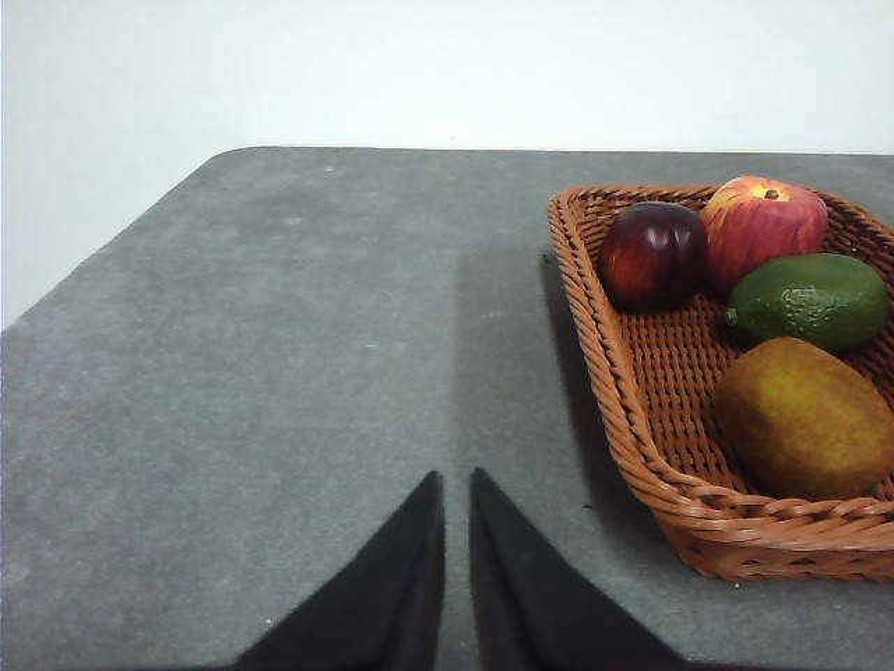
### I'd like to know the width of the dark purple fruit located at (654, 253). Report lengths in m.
0.061 metres

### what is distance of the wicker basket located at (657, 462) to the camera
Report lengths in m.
0.207 metres

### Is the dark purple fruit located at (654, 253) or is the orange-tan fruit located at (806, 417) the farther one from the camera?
the dark purple fruit

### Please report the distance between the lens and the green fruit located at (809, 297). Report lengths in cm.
31.9 centimetres

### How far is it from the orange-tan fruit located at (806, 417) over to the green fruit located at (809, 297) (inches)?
3.9 inches

